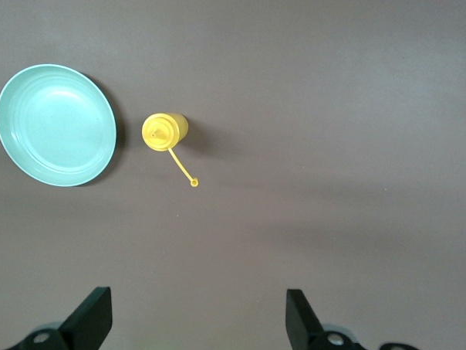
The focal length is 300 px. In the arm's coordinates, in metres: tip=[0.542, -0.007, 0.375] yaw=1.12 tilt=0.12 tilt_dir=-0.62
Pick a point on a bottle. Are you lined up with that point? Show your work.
Bottle: at (165, 130)
Spot straight below the gripper: (216, 171)
Gap right in the image ≈ -0.058 m
Gap up in the image ≈ 0.079 m
Image right, in the arm's axes = (cos(yaw), sin(yaw)) = (cos(1.12), sin(1.12)) = (0.436, 0.900)
Image up, in the arm's axes = (-sin(yaw), cos(yaw)) = (-0.900, 0.436)
Move = gap right × image right + gap up × image up = -0.058 × (0.436, 0.900) + 0.079 × (-0.900, 0.436) = (-0.096, -0.018) m
Target = tip + move = (0.542, -0.007) + (-0.096, -0.018) = (0.446, -0.025) m
Length of the move = √((-0.096)² + (-0.018)²) = 0.098 m
Lined up (within 0.02 m)? 0.098 ≥ 0.02, so no
